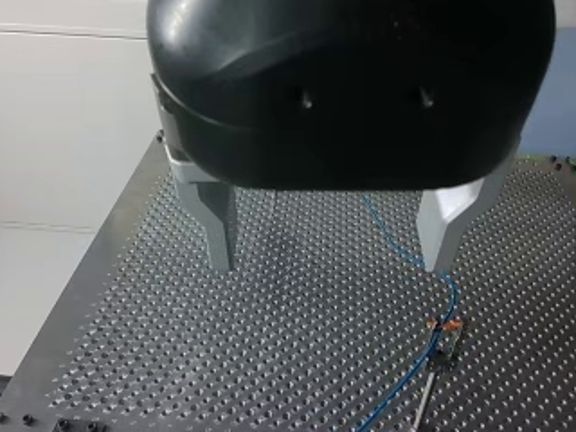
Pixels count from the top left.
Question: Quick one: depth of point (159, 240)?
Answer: 0.823 metres.

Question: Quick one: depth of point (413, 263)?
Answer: 0.801 metres.

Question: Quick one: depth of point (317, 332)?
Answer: 0.687 metres.

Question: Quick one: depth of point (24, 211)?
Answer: 1.874 metres.

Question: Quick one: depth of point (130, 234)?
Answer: 0.831 metres.

